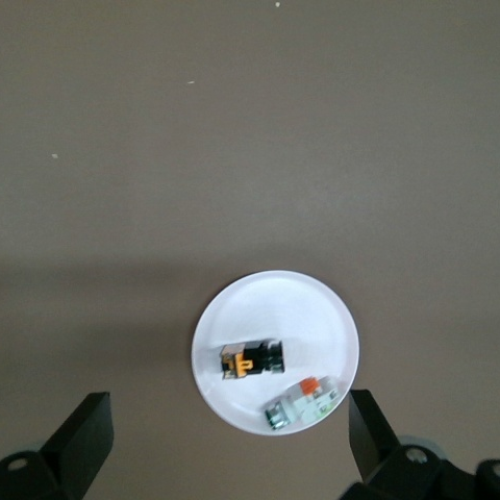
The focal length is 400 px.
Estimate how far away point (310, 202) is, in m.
0.46
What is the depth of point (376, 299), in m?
0.47
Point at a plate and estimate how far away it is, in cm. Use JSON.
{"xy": [288, 306], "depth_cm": 45.5}
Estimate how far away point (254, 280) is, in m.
0.45
